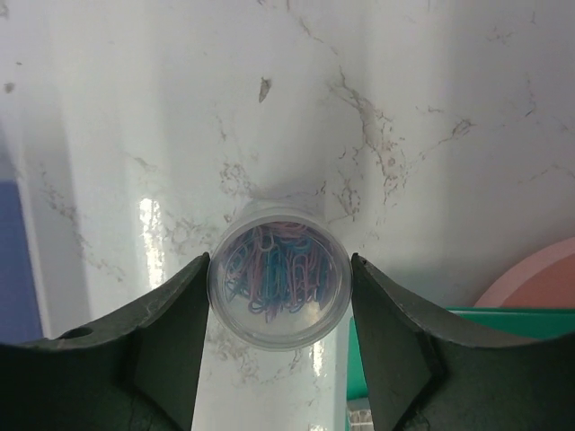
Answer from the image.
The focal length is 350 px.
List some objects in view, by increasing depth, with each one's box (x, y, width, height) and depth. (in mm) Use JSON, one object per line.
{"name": "pink round object", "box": [475, 238, 100, 70], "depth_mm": 180}
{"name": "green box", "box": [347, 308, 228, 92], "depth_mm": 182}

